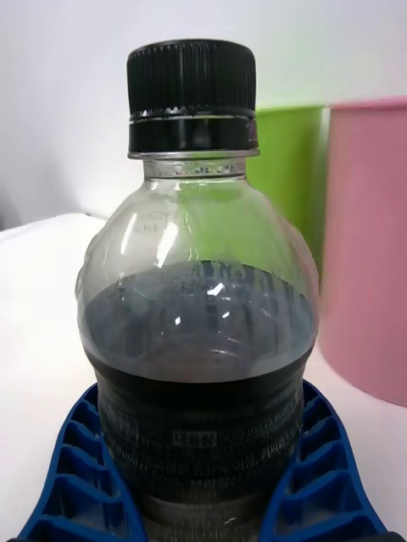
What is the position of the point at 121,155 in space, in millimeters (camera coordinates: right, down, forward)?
(-156, -236, 663)

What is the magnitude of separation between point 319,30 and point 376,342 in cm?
32.1

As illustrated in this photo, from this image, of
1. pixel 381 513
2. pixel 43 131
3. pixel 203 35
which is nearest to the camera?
pixel 381 513

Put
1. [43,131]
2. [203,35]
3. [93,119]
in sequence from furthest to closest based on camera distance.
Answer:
[43,131] → [93,119] → [203,35]

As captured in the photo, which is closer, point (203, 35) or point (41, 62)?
point (203, 35)

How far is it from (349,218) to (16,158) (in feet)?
3.62

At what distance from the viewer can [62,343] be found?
39.7cm

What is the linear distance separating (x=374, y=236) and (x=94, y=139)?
0.65m

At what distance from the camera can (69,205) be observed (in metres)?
0.91

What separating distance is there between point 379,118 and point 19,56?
0.90 meters

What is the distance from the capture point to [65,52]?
65.3cm

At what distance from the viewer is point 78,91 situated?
676 millimetres

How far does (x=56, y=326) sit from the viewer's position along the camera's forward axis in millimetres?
432

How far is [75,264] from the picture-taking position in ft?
2.03

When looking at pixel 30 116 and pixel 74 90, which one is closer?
pixel 74 90

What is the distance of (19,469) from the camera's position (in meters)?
0.25

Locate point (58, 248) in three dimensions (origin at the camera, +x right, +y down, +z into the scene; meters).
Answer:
(-0.301, -0.054, 0.710)

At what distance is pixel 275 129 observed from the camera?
28.7 centimetres

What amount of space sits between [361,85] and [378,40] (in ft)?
0.13

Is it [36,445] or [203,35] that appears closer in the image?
[36,445]

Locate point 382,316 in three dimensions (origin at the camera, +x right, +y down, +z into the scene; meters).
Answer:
(0.136, 0.032, 0.247)

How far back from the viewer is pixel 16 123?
94.0cm

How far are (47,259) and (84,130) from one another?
11.56 inches
